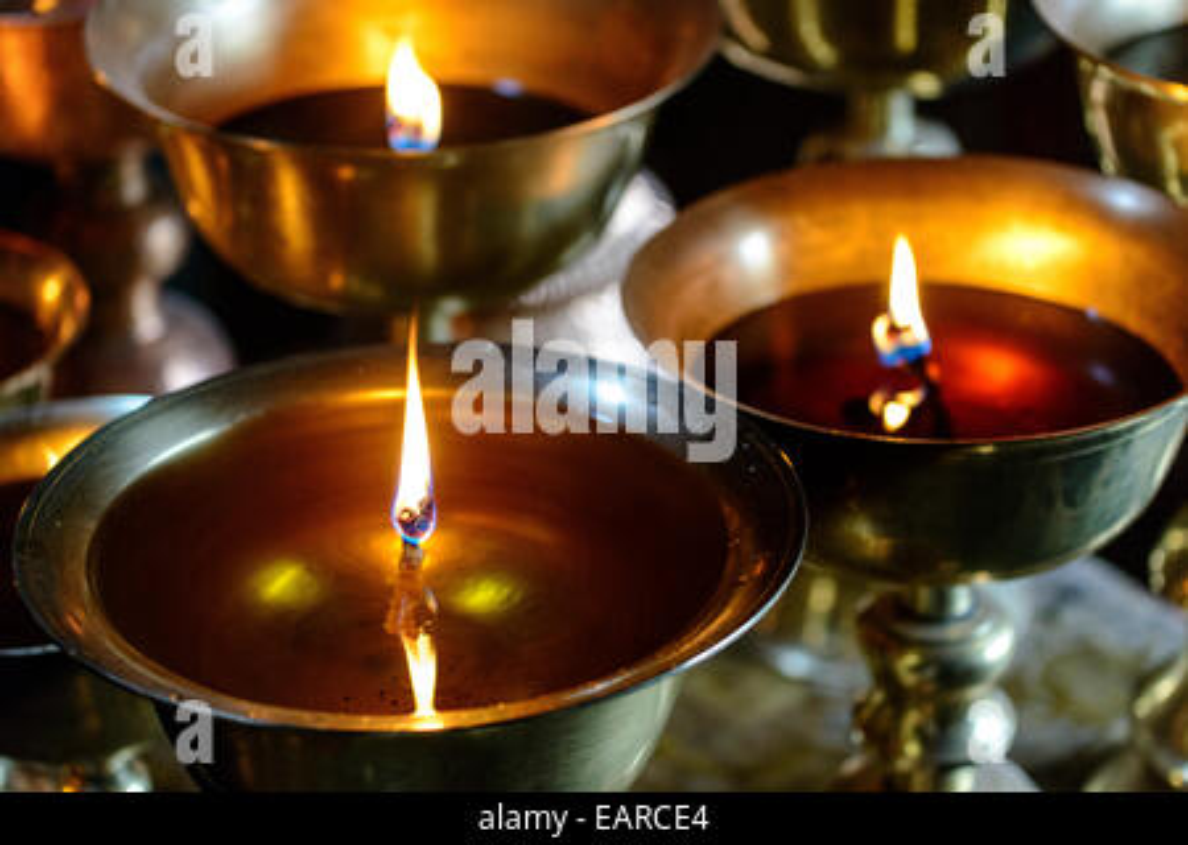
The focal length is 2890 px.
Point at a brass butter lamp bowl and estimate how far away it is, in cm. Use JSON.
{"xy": [365, 740], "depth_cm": 35.7}
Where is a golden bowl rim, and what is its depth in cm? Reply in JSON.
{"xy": [410, 724], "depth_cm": 35.1}
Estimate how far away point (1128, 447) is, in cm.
41.3
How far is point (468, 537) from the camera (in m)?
0.420
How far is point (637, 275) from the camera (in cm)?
44.7
